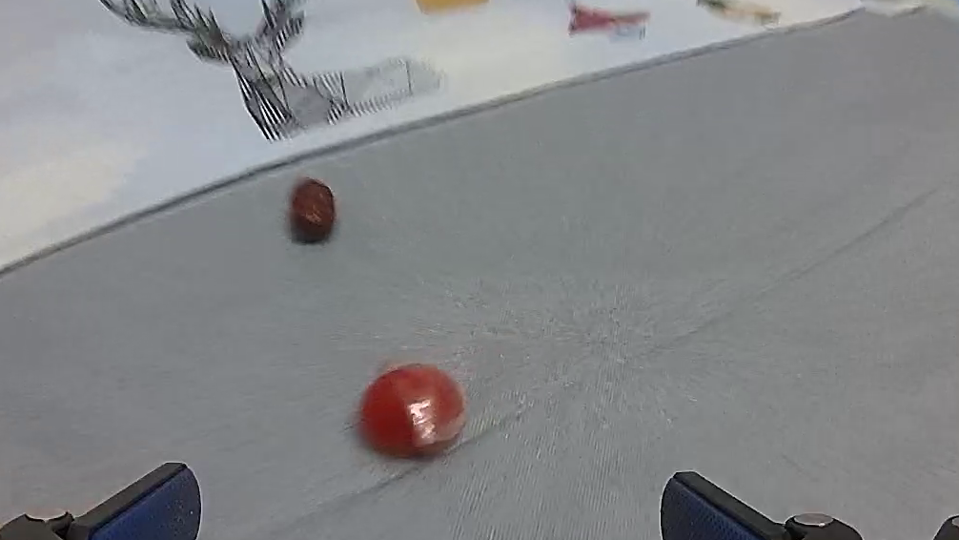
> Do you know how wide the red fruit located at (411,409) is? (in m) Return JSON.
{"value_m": 0.034}
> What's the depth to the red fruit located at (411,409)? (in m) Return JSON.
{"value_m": 0.218}
